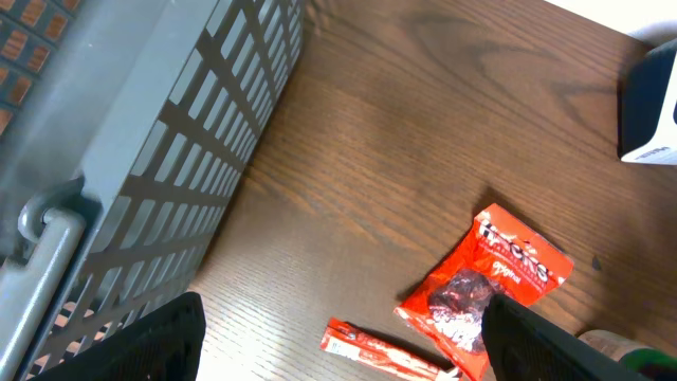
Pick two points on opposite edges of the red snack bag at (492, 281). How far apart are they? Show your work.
Actual size ≈ 15.5 cm
Endpoints: (437, 345), (535, 233)
Size in the image = √((535 - 437)² + (345 - 233)²) = 149 px
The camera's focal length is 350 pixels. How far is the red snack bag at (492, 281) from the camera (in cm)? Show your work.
Distance from the camera = focal length · actual size / size in the image = 350 · 15.5 / 149 = 36.4 cm
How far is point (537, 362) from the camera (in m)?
0.07
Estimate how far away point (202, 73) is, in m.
0.17
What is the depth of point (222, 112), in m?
0.21
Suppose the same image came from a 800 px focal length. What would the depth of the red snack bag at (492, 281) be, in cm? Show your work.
Distance from the camera = focal length · actual size / size in the image = 800 · 15.5 / 149 = 83.2 cm
